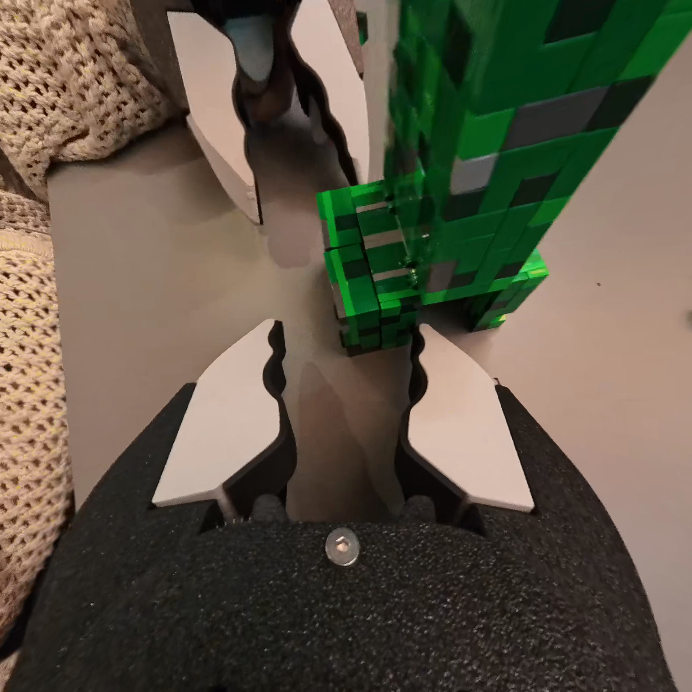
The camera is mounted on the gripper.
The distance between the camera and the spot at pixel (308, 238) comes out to 18.9 cm.
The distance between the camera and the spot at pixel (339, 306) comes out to 11.5 cm.
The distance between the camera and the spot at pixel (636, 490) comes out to 12.4 cm.
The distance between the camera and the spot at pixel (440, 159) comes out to 6.9 cm.
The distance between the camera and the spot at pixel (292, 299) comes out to 17.4 cm.
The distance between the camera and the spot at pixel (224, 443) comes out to 7.1 cm.
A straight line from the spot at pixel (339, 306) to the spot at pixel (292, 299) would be 6.7 cm long.
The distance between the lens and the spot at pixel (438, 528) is 5.2 cm.
